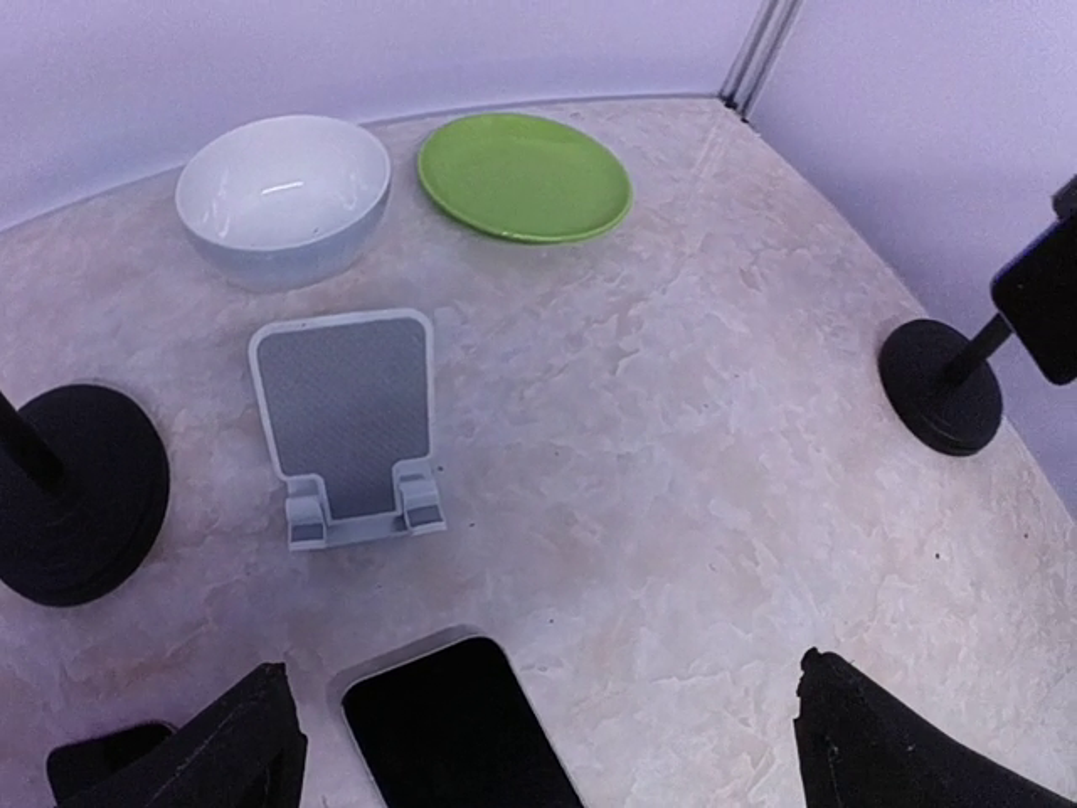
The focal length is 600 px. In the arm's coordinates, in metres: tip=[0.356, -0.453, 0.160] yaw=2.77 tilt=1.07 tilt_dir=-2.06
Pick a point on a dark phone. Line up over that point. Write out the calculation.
Dark phone: at (446, 729)
Spot straight below the gripper: (470, 735)
Error right in the picture ≈ -0.009 m
Error up in the picture ≈ 0.002 m
Picture right, in the arm's axes = (cos(yaw), sin(yaw)) = (cos(2.77), sin(2.77)) = (-0.932, 0.363)
Picture up, in the arm's axes = (-sin(yaw), cos(yaw)) = (-0.363, -0.932)
Move = error right * picture right + error up * picture up = -0.009 * (-0.932, 0.363) + 0.002 * (-0.363, -0.932) = (0.008, -0.005) m
Goal = tip + move = (0.356, -0.453) + (0.008, -0.005) = (0.364, -0.458) m
Distance to move = sqrt(0.008^2 + (-0.005)^2) = 0.009 m
Lined up before the move (within 0.02 m)? 0.009 < 0.02, so yes
